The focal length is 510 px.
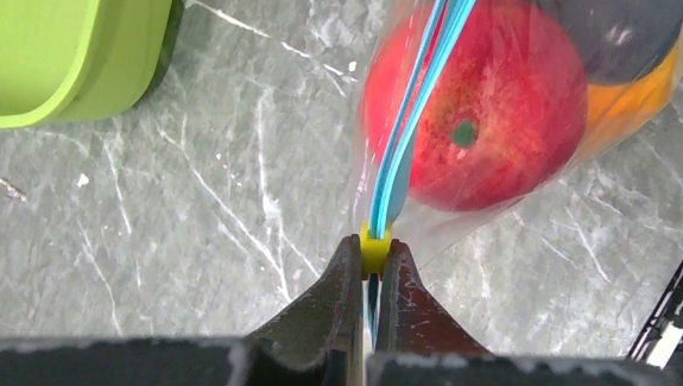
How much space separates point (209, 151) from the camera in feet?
1.377

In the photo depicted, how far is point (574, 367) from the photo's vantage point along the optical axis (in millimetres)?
32

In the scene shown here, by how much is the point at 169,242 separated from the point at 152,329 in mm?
70

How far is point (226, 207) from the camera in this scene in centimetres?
41.0

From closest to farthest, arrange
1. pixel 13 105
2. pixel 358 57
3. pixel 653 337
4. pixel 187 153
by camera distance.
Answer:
pixel 653 337 → pixel 358 57 → pixel 187 153 → pixel 13 105

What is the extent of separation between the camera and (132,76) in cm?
39.7

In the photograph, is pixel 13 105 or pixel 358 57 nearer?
pixel 358 57

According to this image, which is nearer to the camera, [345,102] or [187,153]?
[345,102]

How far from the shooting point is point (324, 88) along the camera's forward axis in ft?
1.262

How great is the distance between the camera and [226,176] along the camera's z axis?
0.412 metres

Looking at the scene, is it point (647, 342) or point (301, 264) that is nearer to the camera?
point (647, 342)

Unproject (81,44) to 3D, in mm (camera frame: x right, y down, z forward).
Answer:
(-162, -93, 341)

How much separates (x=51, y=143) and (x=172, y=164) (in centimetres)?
13.2

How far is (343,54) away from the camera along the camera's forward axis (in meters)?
0.381

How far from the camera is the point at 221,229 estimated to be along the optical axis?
410 millimetres

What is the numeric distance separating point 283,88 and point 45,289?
0.277m

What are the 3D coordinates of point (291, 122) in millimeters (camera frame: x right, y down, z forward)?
(-36, -53, 393)

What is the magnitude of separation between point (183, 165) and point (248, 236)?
0.083 m

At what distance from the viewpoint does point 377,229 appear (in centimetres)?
13.2

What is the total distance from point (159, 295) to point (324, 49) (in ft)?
0.768

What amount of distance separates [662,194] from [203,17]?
366mm

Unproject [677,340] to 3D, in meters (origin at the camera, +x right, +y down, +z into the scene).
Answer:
(0.200, 0.088, 0.282)

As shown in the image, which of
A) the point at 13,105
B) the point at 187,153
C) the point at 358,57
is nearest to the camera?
the point at 358,57
